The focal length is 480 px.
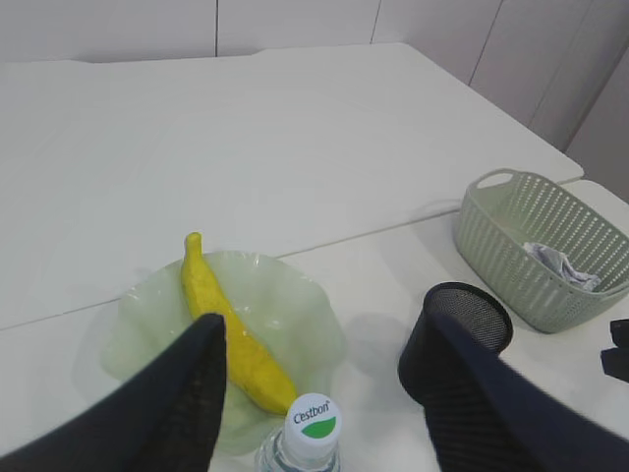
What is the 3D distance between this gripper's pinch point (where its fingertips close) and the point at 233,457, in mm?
357

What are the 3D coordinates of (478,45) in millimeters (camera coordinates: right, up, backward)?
(460, 493, -1378)

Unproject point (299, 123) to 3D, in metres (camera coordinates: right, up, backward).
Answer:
(-0.030, 0.175, -0.875)

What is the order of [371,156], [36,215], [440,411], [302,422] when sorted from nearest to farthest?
[440,411] < [302,422] < [36,215] < [371,156]

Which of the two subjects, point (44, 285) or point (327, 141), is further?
point (327, 141)

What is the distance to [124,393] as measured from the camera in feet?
0.269

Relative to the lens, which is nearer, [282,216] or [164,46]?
[282,216]

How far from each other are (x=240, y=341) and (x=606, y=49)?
175.2cm

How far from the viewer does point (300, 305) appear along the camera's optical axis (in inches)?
20.16

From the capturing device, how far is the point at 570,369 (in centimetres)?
55.0

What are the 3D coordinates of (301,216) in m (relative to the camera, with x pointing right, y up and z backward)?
(-0.020, 0.004, -0.680)

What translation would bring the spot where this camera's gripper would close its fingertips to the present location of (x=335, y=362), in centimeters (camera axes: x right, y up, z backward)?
(1.6, -10.1, -33.0)

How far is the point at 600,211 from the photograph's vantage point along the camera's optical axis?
2.629 ft

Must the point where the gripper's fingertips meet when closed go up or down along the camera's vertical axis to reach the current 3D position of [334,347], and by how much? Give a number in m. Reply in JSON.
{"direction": "down", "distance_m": 0.091}

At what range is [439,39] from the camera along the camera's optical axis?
4.276ft

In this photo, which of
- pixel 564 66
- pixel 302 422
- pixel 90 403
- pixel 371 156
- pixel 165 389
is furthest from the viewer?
pixel 564 66

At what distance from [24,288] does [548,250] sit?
0.614 m

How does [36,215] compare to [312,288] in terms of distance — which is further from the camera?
[36,215]

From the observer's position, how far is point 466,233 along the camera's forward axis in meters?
0.636

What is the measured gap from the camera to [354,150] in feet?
2.738

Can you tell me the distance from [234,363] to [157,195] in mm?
309

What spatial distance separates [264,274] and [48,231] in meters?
0.278

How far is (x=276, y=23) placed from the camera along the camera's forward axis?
105.9cm

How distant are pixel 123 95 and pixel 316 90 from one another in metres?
0.367

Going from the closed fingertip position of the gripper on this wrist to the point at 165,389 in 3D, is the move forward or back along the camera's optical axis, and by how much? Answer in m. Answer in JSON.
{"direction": "back", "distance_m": 0.038}

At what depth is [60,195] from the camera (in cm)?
63.9

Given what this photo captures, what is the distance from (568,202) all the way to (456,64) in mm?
846
